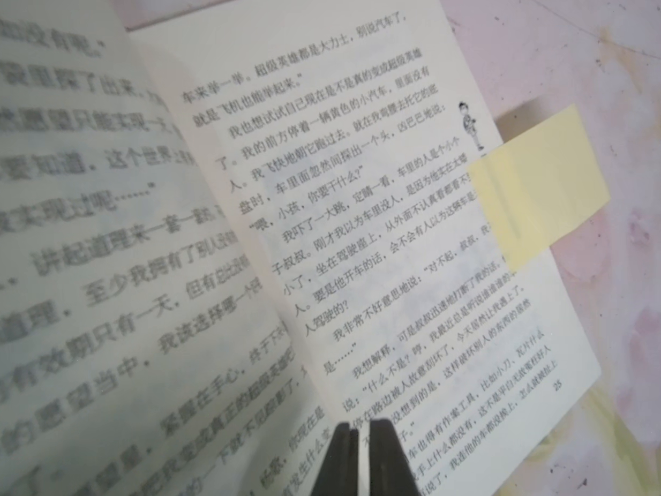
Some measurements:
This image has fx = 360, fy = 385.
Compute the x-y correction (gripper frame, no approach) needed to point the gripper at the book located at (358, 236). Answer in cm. Left by 0.3 centimetres, up by 2.7 centimetres
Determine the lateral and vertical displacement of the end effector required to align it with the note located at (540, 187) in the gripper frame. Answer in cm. Right by 8.3 centimetres, up by 3.2 centimetres
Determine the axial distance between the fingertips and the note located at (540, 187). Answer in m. Approximately 0.100 metres
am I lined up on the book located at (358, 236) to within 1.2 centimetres No
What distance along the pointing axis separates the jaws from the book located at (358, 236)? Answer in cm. Approximately 6.0 centimetres
